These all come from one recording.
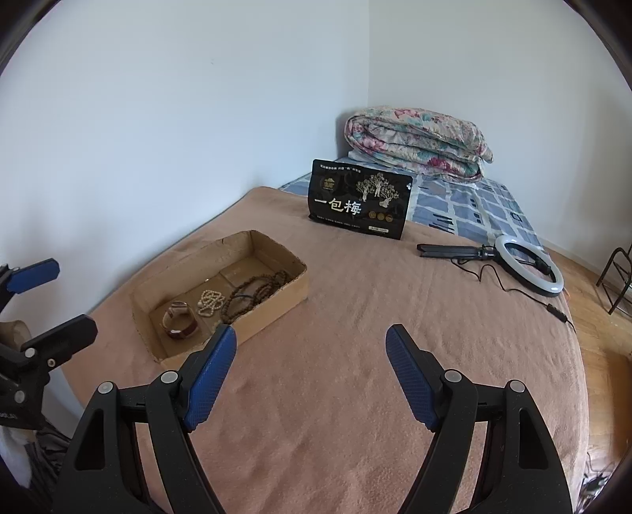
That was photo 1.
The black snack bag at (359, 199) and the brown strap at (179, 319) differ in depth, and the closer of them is the brown strap.
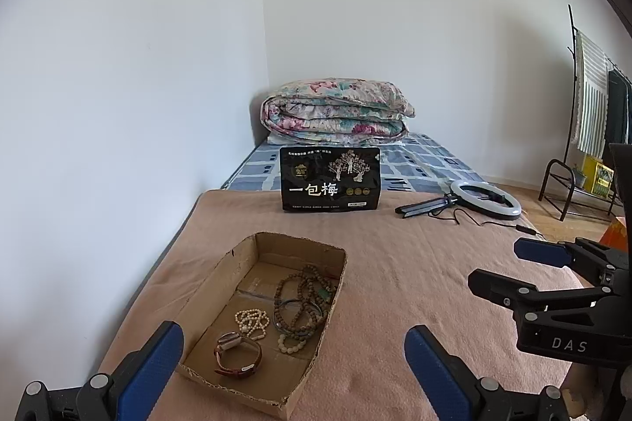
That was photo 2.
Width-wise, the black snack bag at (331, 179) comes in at 6.1 inches.
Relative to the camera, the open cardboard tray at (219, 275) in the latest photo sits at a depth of 15.3 inches.
